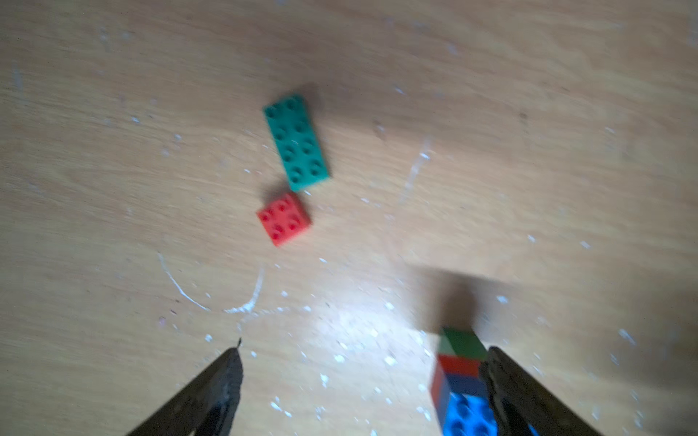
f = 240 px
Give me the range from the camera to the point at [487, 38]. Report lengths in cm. 19.2 centimetres
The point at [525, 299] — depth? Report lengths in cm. 22.6 centimetres
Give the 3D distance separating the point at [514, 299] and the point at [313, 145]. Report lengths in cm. 22.1 centimetres
